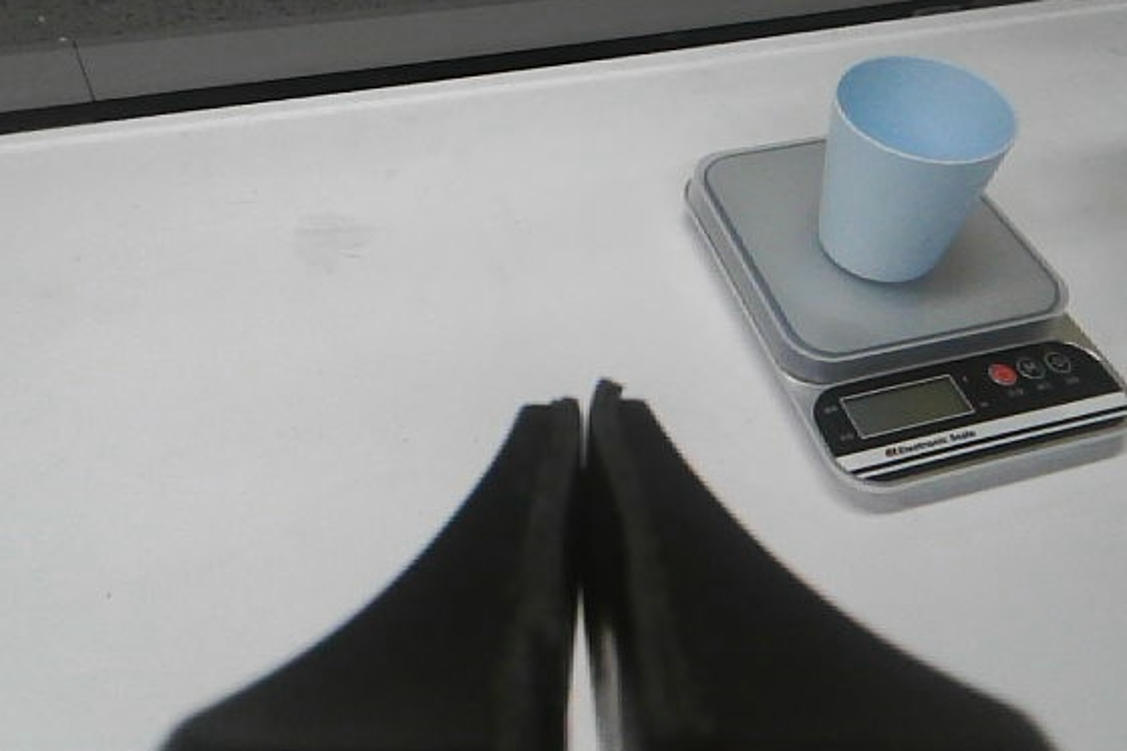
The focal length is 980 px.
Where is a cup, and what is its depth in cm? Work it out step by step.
Pixel: (922, 129)
Edges: (897, 280), (933, 61)
Apparent size = sqrt((933 - 897)**2 + (280 - 61)**2) = 222 px
True size ~ 9.9 cm
Distance = focal length * true size / apparent size = 980 * 9.9 / 222 = 43.7 cm
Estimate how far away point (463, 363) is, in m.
0.462
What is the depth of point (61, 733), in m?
0.339
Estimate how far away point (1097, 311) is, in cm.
49.9
